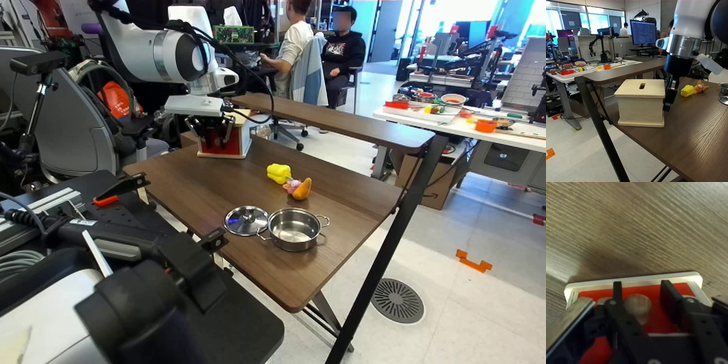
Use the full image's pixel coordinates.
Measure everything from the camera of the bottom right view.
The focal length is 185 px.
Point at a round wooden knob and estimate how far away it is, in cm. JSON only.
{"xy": [639, 305], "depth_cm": 15.9}
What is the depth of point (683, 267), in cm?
20.0
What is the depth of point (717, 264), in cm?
19.7
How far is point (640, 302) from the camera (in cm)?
16.2
